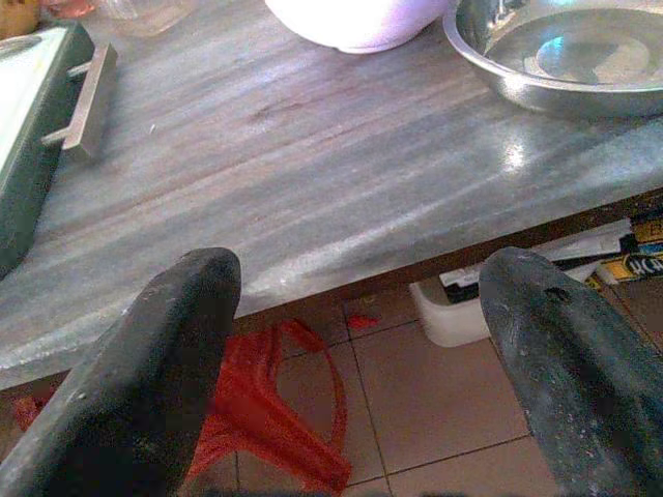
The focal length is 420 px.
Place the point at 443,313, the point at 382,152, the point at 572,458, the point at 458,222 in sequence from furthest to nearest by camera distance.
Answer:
1. the point at 443,313
2. the point at 382,152
3. the point at 458,222
4. the point at 572,458

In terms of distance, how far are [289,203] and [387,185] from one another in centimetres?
4.4

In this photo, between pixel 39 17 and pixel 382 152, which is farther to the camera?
pixel 39 17

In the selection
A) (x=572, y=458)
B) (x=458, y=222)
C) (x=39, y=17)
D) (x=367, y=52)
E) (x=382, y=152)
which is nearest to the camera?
(x=572, y=458)

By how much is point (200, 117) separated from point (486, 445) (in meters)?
0.74

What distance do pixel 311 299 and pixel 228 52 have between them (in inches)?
8.17

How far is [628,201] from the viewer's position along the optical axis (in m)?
0.17

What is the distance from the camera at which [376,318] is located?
90.3cm

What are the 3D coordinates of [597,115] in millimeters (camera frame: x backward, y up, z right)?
(-162, 51, 104)

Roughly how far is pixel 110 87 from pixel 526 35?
269 millimetres

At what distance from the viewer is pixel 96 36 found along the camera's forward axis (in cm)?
36.6

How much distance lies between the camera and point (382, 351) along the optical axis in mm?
859

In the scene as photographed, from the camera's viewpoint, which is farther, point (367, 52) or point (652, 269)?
point (652, 269)

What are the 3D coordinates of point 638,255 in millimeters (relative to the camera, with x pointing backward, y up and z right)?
(-731, -19, 545)

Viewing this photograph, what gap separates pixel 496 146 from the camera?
0.583 ft

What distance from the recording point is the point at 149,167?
22.6cm

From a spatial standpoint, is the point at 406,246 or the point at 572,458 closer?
the point at 572,458

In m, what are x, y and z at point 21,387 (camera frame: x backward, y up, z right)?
(-0.174, -0.060, -0.130)

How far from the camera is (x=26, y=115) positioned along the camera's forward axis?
254 mm

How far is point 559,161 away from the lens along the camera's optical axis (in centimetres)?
16.6

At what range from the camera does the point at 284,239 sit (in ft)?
0.57
